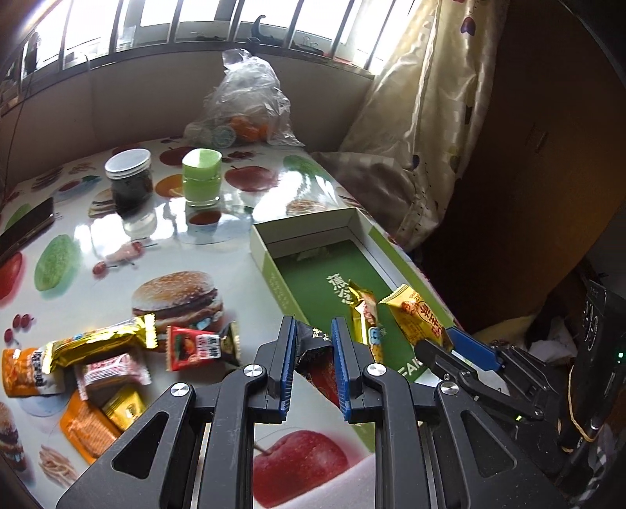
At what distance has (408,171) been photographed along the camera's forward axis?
605 mm

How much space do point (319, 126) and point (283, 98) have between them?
28.4 cm

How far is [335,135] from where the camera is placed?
674mm

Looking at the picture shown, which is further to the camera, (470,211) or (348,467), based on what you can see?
(470,211)

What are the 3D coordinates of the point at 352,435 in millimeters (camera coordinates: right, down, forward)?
(35, 146, 164)

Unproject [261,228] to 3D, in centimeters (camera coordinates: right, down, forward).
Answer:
(-5.2, -3.6, 24.9)

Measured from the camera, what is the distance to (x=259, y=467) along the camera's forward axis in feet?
0.429

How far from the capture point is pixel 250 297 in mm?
228

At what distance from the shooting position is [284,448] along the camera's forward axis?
146mm

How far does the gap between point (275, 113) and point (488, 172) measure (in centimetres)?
74.2

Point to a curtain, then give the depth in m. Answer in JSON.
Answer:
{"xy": [411, 136], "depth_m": 0.543}

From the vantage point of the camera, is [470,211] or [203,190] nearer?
[203,190]

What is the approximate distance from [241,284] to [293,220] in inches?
3.60

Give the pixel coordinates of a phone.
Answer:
[26,226]

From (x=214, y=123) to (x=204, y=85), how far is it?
0.138 m

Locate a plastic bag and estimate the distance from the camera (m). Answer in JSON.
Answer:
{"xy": [247, 105], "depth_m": 0.362}

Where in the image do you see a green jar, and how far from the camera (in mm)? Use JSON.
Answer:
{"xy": [202, 177], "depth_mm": 260}

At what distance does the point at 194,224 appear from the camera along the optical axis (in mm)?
268

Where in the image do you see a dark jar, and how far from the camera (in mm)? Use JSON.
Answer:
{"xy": [129, 179], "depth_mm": 236}

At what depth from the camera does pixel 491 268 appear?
73.5 cm

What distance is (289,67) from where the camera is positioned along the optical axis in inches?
17.93

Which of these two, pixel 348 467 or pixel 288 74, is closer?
pixel 348 467
